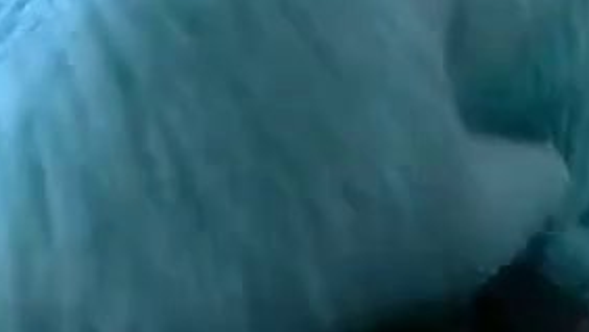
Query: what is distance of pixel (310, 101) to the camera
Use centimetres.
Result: ~7.3 cm
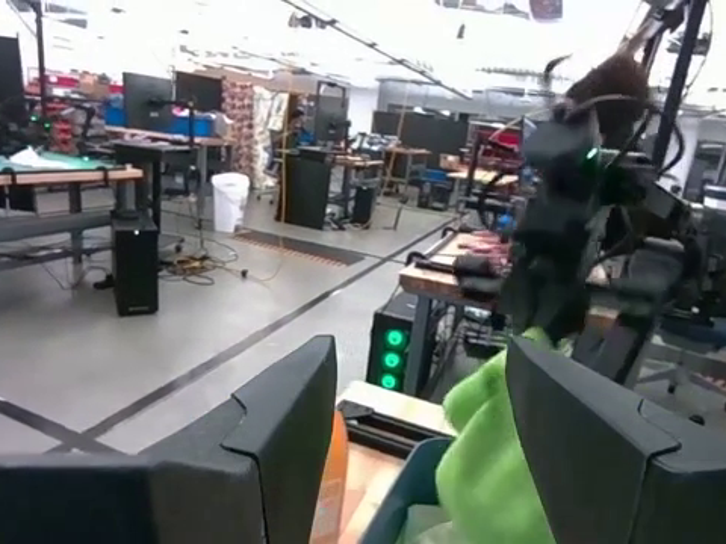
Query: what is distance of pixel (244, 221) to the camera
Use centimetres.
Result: ~613.3 cm
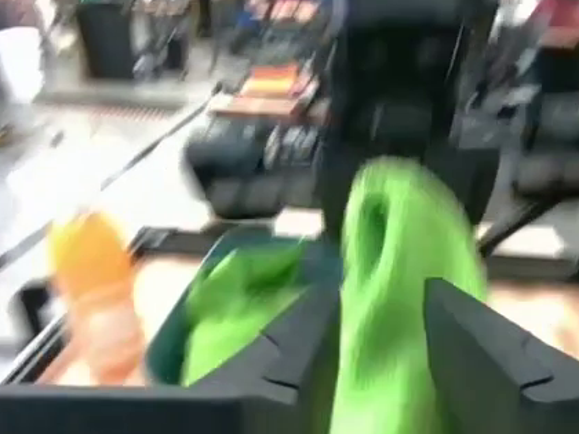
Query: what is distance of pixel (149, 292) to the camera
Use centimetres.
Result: ~67.5 cm
